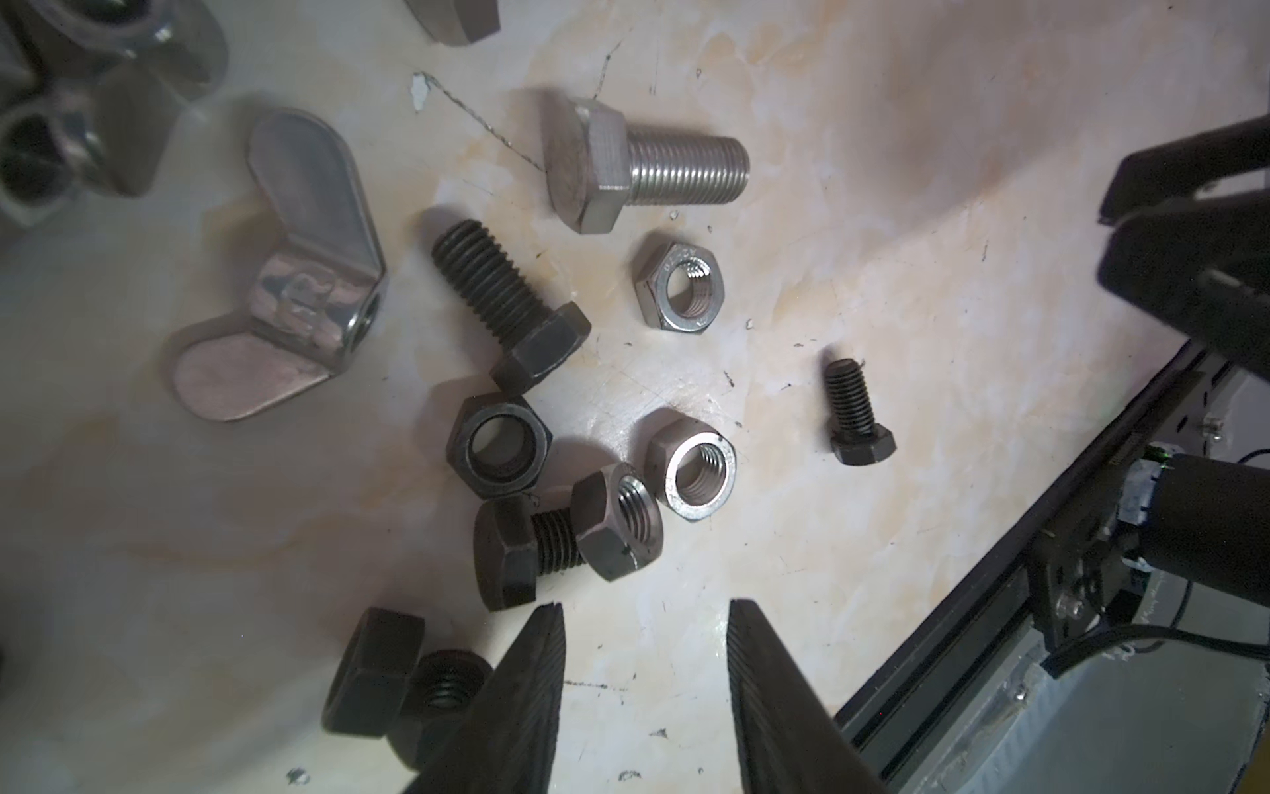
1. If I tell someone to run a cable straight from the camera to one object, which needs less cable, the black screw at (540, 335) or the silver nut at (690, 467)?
the black screw
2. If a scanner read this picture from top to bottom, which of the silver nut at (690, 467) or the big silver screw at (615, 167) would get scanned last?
the silver nut
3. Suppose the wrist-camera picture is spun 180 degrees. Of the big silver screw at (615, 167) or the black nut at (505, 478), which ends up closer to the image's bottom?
the big silver screw
